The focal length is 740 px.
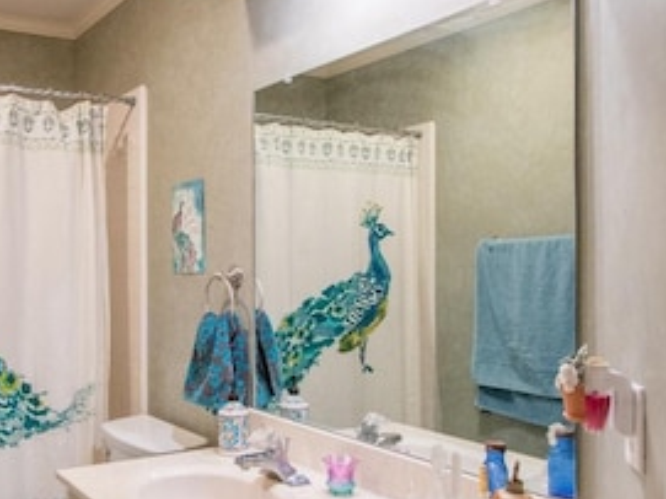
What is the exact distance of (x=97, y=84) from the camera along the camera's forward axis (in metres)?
3.23

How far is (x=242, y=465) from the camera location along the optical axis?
6.31 ft

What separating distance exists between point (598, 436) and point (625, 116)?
0.54 metres

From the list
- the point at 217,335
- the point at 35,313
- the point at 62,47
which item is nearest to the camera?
the point at 217,335

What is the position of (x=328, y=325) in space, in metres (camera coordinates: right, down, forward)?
(-0.02, 0.21, 2.01)

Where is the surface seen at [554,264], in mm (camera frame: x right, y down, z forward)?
(395, 29, 1454)

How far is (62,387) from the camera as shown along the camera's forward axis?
2652mm

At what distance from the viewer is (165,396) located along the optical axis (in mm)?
2702

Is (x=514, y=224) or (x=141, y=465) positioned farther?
(x=141, y=465)

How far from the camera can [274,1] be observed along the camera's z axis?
2.14 metres

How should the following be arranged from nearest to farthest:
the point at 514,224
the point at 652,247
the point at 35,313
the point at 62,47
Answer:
the point at 652,247 → the point at 514,224 → the point at 35,313 → the point at 62,47

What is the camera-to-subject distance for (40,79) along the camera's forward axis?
11.1 ft

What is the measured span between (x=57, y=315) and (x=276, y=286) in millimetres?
1005

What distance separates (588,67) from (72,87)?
8.96 ft

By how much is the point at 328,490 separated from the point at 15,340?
1.41 meters

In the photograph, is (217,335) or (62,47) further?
(62,47)

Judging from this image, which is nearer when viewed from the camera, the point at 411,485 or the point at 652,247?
the point at 652,247

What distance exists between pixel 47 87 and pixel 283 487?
2.46 meters

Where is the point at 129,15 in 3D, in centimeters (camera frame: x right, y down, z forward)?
(-84, -95, 294)

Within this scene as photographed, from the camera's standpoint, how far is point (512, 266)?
1536mm

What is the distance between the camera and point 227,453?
2105 mm

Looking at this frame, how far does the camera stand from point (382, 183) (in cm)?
182

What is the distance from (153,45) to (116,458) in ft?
5.03
